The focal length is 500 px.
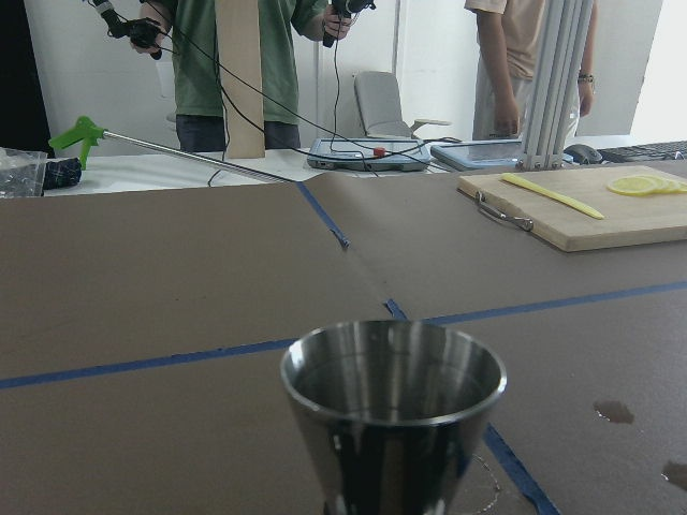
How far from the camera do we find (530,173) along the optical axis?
72.4cm

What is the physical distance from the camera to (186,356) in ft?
1.10

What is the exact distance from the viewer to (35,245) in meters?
0.50

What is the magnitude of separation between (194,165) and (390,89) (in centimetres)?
158.2

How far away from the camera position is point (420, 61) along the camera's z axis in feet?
8.73

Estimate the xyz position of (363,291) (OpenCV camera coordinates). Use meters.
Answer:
(0.016, 0.026, 0.423)

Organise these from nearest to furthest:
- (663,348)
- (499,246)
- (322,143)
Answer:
(663,348) → (499,246) → (322,143)

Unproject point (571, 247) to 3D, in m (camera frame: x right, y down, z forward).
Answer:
(0.229, -0.013, 0.503)

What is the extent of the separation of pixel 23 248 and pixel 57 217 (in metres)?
0.09

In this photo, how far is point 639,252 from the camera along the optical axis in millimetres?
510

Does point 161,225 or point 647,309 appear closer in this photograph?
point 647,309

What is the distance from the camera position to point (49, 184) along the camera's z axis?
985mm

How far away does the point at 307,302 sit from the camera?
406 mm

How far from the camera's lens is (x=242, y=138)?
1.24 metres

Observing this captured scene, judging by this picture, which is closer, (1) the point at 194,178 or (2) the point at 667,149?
(1) the point at 194,178

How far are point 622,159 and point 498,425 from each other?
1266mm

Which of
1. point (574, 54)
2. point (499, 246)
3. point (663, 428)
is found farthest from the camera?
point (574, 54)

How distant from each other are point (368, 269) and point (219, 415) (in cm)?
21.6

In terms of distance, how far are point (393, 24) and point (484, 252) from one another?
2365mm

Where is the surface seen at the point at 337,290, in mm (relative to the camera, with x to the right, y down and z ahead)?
(-5, 25, 425)

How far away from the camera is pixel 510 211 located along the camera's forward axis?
0.59 metres

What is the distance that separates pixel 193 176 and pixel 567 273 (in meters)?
0.88
